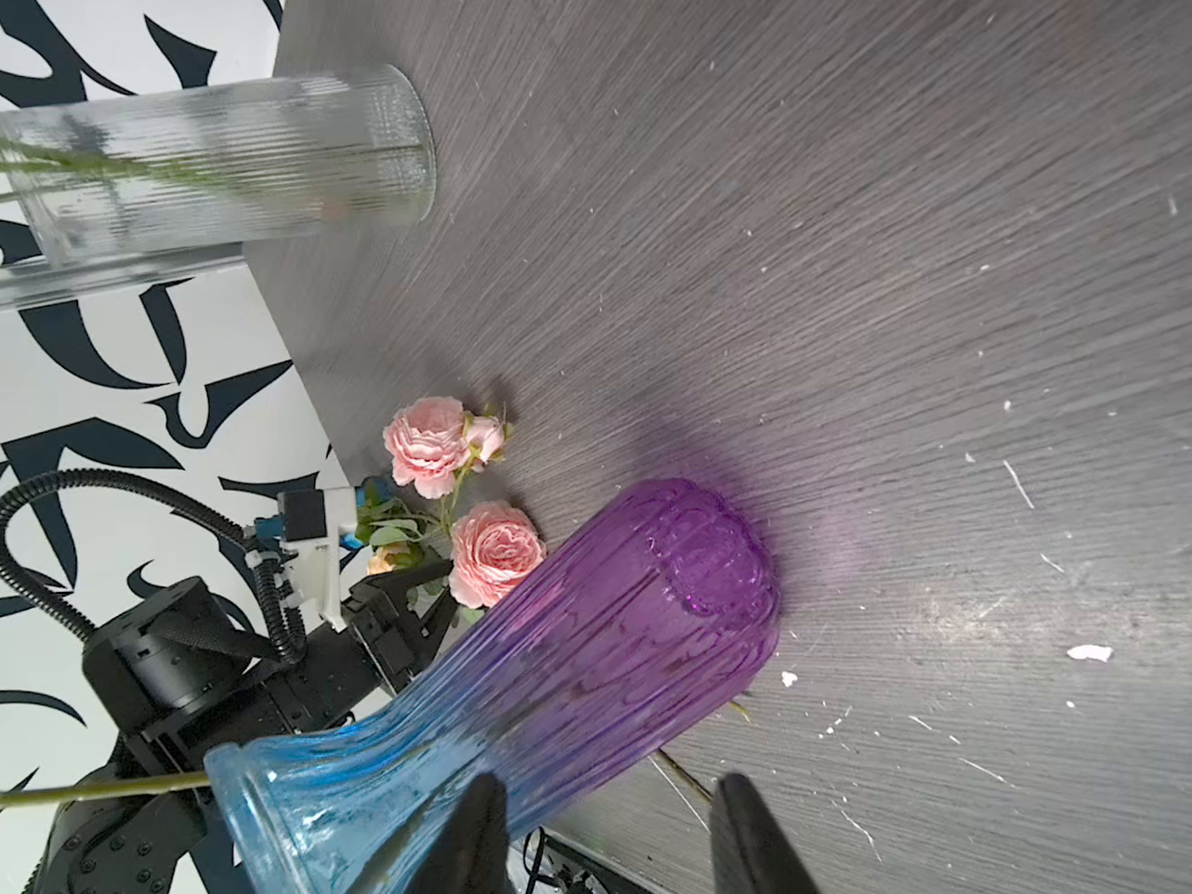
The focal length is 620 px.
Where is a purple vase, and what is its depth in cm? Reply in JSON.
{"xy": [630, 636], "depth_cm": 25.9}
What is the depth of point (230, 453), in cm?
76.6
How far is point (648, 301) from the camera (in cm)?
29.8
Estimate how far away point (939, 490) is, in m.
0.223
